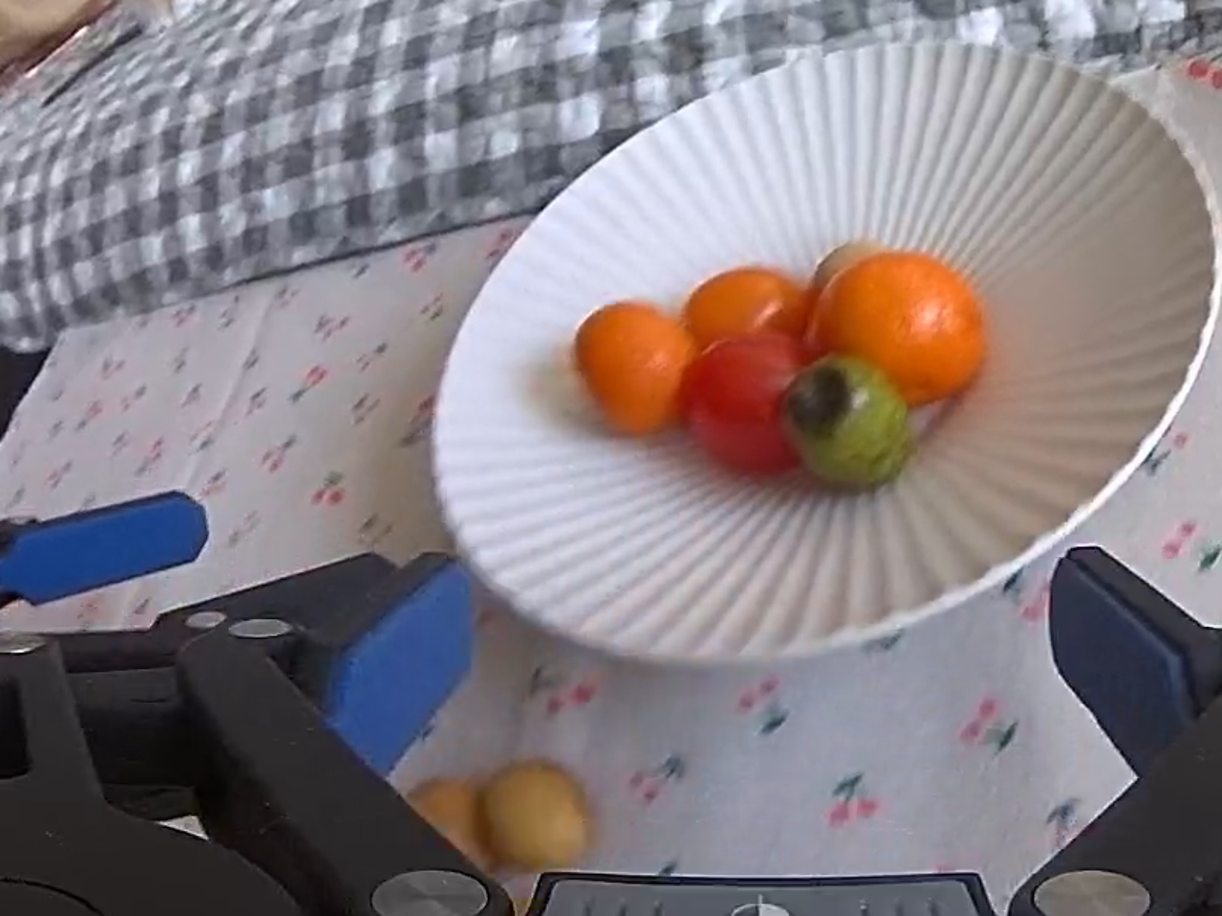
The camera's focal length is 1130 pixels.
the green fruit at pixel (841, 415) - width ... 27 mm
far object the plate at pixel (1034, 176) vs the green fruit at pixel (841, 415) ... The plate
the tomato at pixel (741, 382) distance from lens ... 289 mm
